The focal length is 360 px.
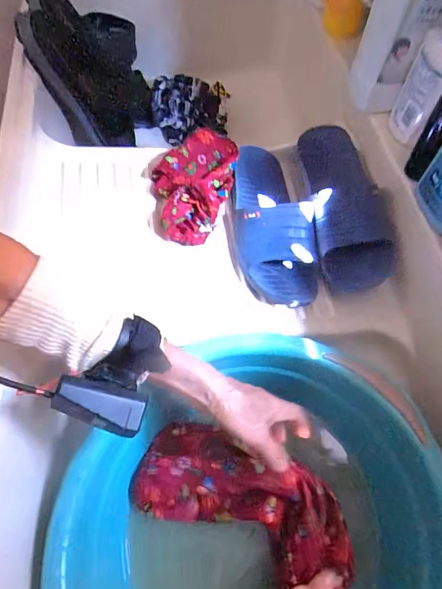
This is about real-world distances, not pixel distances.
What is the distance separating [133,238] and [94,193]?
8.5 cm

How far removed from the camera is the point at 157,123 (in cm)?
75.2

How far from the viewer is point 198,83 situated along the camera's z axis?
0.713 m

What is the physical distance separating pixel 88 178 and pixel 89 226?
7.1cm

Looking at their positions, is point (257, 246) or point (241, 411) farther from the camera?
point (257, 246)

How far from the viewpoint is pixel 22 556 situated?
32.4 centimetres

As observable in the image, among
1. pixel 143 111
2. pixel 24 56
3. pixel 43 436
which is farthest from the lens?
pixel 143 111

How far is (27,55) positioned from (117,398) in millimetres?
538

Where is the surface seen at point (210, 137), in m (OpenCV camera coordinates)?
(-0.014, -0.225, 0.510)

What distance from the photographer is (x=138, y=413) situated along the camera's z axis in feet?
0.934

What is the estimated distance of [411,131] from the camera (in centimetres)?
44.9

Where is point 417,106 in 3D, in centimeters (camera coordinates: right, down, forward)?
(23.9, -22.9, 43.3)

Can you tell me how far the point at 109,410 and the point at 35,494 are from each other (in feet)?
0.550

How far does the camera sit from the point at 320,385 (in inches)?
17.29

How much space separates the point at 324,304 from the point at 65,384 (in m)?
0.330

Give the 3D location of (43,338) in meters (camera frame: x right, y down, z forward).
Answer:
(-0.132, 0.033, 0.265)

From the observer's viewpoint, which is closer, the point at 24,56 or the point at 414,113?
the point at 414,113

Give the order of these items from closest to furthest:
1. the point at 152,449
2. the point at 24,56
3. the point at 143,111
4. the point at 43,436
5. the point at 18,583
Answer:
the point at 18,583 < the point at 43,436 < the point at 152,449 < the point at 24,56 < the point at 143,111

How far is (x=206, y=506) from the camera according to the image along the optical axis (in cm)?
40.4

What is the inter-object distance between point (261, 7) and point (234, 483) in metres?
0.909

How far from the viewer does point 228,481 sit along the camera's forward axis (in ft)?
1.301

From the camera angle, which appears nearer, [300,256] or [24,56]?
[300,256]

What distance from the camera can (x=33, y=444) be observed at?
361 mm
